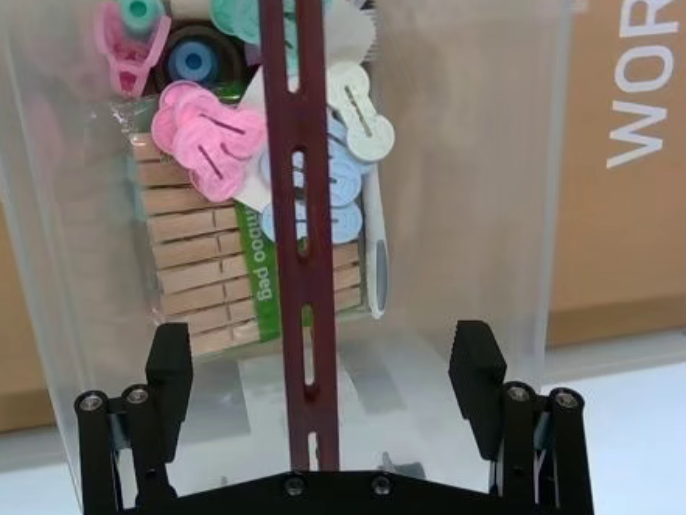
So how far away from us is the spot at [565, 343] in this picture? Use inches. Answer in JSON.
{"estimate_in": 17.9}
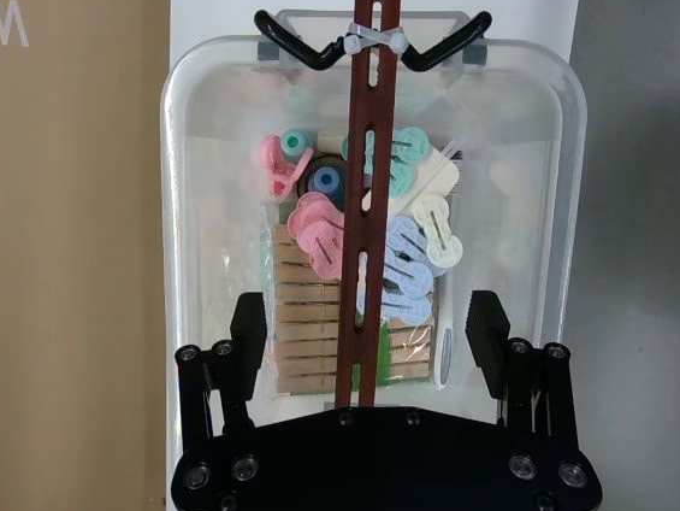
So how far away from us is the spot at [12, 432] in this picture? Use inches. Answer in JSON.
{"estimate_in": 18.4}
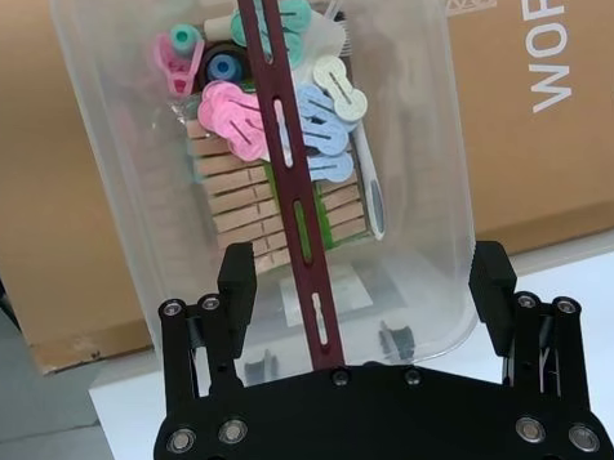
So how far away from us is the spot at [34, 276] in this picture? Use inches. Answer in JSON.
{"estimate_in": 17.0}
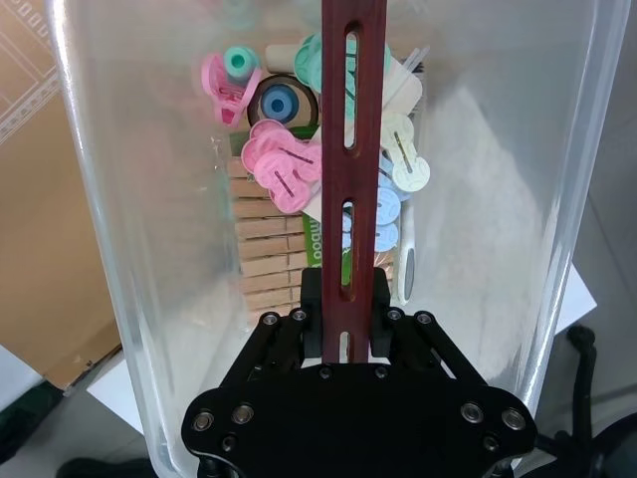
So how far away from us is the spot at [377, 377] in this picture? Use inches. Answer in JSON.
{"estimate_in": 4.7}
